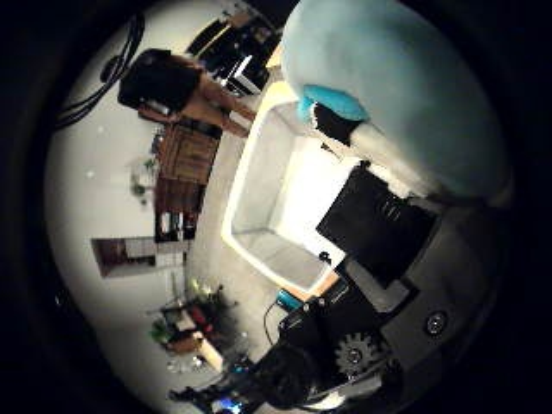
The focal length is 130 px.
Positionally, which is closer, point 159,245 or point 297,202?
point 297,202

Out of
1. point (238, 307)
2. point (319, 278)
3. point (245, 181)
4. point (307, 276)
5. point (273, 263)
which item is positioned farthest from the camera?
point (238, 307)

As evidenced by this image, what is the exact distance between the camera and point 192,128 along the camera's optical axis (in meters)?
1.71

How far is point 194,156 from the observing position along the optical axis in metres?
1.75

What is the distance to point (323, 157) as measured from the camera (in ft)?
1.08

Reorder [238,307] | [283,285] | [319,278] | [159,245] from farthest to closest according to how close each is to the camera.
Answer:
[159,245] → [238,307] → [283,285] → [319,278]

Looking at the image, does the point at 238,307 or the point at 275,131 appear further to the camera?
the point at 238,307

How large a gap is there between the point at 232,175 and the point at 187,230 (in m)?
1.53

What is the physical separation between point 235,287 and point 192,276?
1689mm

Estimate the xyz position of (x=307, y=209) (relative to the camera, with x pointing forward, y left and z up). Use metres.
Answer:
(0.348, -0.091, -0.016)

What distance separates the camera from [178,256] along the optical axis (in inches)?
96.50

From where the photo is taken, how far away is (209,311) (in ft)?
5.20

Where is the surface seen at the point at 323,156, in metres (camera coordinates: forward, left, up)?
(0.328, -0.133, 0.129)

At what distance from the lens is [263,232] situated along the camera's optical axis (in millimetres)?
379

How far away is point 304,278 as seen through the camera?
0.716 feet

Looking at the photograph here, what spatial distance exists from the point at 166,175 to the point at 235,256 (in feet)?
4.96

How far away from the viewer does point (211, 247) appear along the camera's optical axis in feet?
6.46

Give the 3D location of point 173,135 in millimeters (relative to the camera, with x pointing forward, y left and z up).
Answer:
(1397, 1424, 965)

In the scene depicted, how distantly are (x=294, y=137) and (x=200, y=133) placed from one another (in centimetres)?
203.3

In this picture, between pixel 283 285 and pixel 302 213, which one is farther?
pixel 283 285

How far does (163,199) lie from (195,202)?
58.4 cm

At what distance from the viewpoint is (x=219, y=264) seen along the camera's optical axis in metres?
1.83

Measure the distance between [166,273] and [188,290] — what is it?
81.2 centimetres
